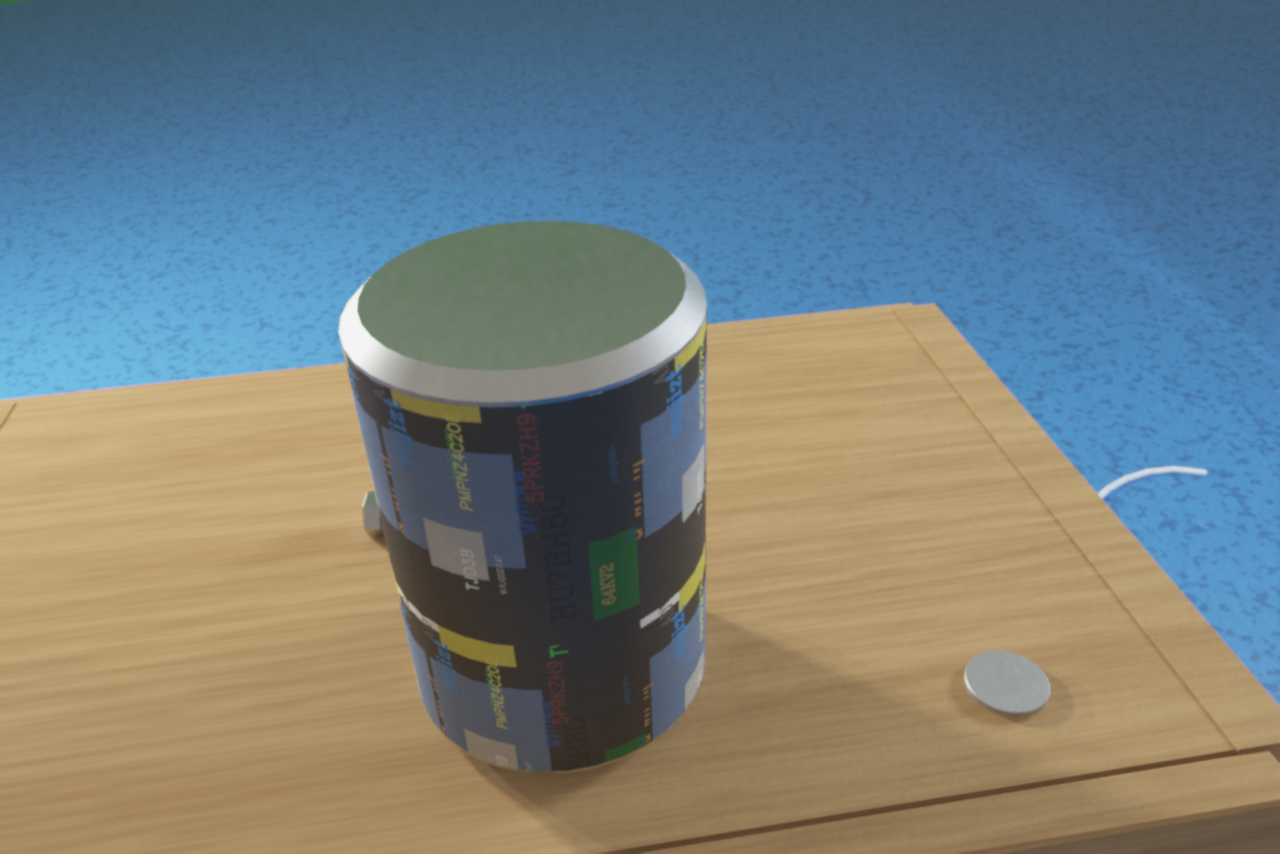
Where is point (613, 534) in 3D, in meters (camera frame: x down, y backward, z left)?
(0.021, -0.203, 0.005)

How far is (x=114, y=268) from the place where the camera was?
1.124 meters

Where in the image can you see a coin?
[1007,684]

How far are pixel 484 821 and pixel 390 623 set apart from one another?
0.071 m

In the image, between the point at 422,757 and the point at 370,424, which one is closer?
the point at 370,424

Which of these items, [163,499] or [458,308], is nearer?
[458,308]

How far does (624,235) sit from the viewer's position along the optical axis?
228mm

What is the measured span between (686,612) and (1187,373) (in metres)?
0.793

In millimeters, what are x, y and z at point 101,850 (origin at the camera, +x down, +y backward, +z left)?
(94, -230, 120)

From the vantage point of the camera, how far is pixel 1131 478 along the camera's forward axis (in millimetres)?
757

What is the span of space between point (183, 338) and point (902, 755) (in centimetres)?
90.9

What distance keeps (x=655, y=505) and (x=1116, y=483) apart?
0.644 m

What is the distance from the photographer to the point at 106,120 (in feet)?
5.132

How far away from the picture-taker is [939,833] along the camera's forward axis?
22.7 cm

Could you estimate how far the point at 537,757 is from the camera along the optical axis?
23.5cm

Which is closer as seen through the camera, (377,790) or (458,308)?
(458,308)

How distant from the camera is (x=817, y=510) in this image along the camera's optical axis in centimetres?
32.0

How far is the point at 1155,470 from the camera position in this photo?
30.00 inches
